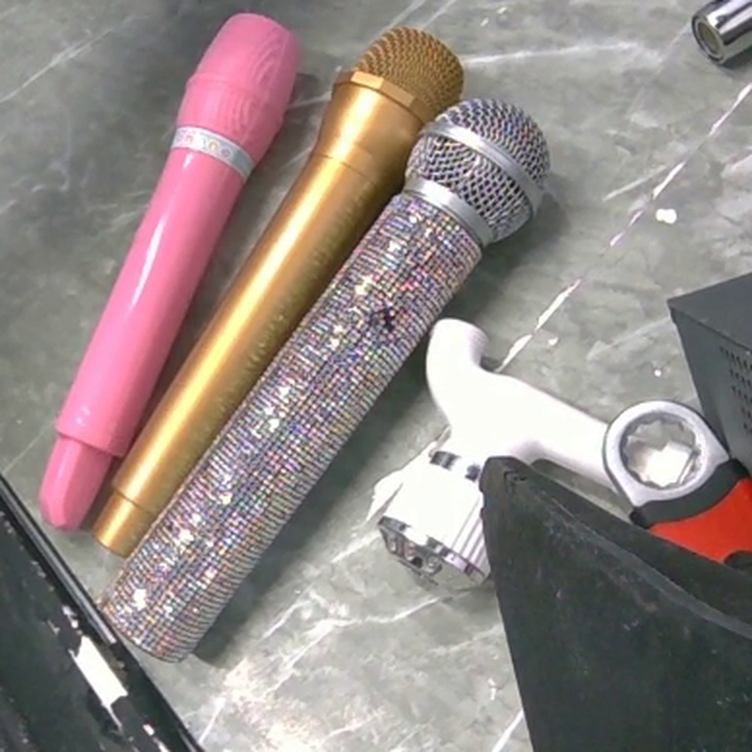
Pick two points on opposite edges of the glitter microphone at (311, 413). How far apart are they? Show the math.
Physical size ~ 22.6 cm
Edges: (149, 650), (521, 110)
Size in the image = sqrt((521 - 149)**2 + (650 - 110)**2) = 656 px
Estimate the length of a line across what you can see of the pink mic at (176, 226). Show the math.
Physical size ~ 23.1 cm
Edges: (43, 514), (272, 22)
Size in the image = sqrt((272 - 43)**2 + (514 - 22)**2) = 543 px
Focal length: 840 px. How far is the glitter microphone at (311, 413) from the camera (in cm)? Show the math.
Distance from the camera = focal length * physical size / size in the image = 840 * 22.6 / 656 = 28.9 cm
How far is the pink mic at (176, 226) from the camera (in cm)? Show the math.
Distance from the camera = focal length * physical size / size in the image = 840 * 23.1 / 543 = 35.7 cm
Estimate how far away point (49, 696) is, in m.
0.333
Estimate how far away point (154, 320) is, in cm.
34.6
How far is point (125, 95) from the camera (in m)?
0.445
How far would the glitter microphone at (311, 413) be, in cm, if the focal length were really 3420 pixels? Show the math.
Distance from the camera = focal length * physical size / size in the image = 3420 * 22.6 / 656 = 117.8 cm
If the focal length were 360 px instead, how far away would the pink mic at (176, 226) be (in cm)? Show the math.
Distance from the camera = focal length * physical size / size in the image = 360 * 23.1 / 543 = 15.3 cm
